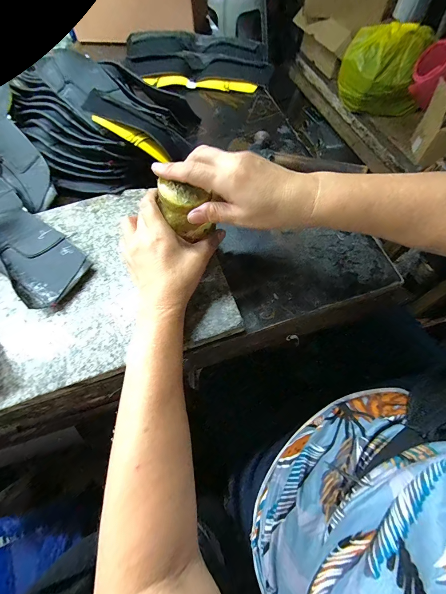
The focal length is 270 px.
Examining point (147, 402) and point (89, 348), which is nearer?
point (147, 402)

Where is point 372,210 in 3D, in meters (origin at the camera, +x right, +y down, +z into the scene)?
(0.132, -0.077, 0.239)

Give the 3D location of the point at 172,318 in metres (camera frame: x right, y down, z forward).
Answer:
(-0.050, 0.021, 0.266)

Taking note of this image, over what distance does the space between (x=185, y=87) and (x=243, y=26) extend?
4.215 feet

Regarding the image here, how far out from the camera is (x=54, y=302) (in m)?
0.315

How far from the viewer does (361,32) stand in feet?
2.602

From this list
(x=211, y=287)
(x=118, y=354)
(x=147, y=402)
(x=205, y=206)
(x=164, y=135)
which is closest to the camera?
(x=147, y=402)

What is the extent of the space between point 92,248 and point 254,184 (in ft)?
0.792

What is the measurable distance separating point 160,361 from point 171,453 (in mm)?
77

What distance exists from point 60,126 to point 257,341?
0.447m

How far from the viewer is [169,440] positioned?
230mm

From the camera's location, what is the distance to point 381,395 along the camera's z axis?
0.356 meters

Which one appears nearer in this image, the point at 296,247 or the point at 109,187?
the point at 296,247

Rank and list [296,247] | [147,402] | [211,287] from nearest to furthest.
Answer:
[147,402]
[211,287]
[296,247]

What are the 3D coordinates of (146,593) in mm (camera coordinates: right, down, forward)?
(-48, 187, 170)

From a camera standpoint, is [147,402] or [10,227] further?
[10,227]

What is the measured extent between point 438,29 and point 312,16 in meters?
1.437

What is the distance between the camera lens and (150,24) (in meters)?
0.665

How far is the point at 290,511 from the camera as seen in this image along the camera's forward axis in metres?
0.303

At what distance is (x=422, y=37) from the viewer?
771 millimetres

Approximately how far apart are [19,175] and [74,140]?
0.366ft

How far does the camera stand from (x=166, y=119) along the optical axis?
1.454ft

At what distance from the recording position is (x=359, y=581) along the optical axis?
17.1cm
